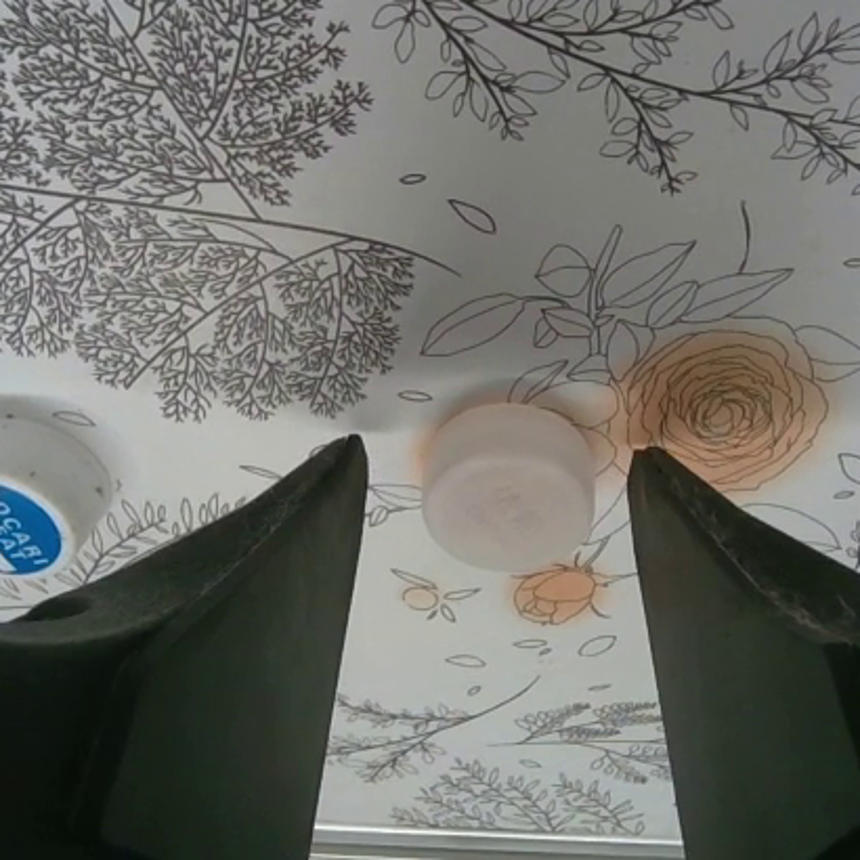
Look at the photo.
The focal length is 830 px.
> Set the gripper width for the small round white plastic cap at pixel (510, 473): how wide is it (cm)?
3.0 centimetres
> From the camera, how far is the small round white plastic cap at pixel (510, 473) (cm)?
14.5 centimetres
